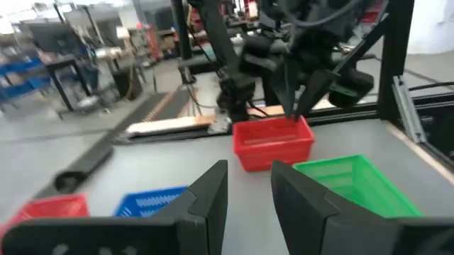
In the left-right direction, the red basket at [282, 134] is displaced from the claw by 0.11 meters right.
The lateral correction needed for the blue basket at [140, 205] is to the left.
Relative to where the gripper currently aims, the green basket at [347, 174] lies 0.18 meters right and 0.14 meters down.
Looking through the wrist camera, the vertical separation between the gripper's forward line and the blue basket at [140, 205] is 0.19 meters down.
